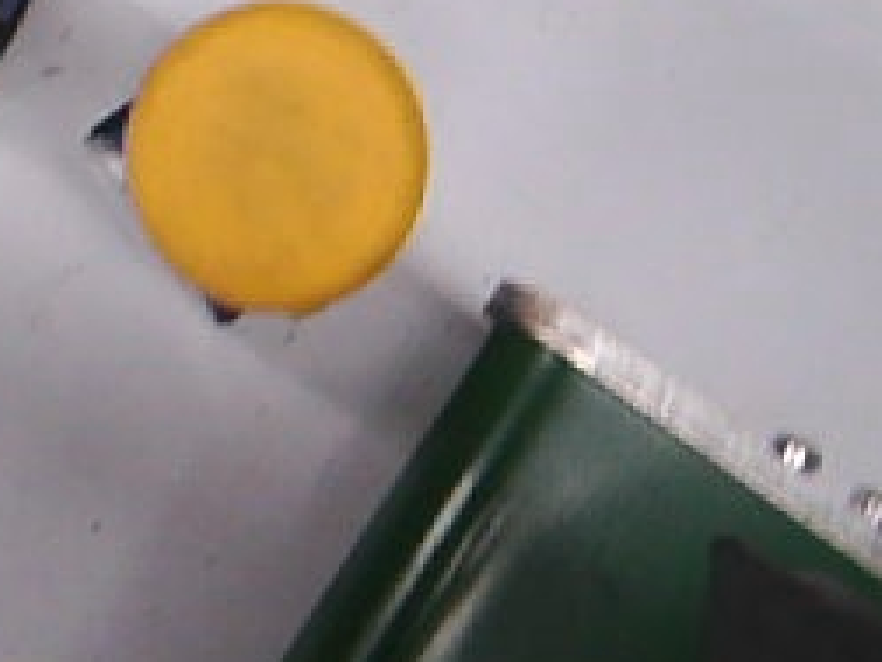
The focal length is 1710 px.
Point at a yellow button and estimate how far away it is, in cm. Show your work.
Position in the image: (278, 155)
Endpoints: (169, 47), (387, 265)
Apparent span = √((387 − 169)² + (265 − 47)²) = 308 px
Physical span ≈ 3.8 cm
Distance from the camera = focal length × physical span ÷ apparent span = 1710 × 3.8 ÷ 308 = 21.1 cm
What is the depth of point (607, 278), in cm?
29.5
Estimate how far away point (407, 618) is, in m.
0.219
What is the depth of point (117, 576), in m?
0.284
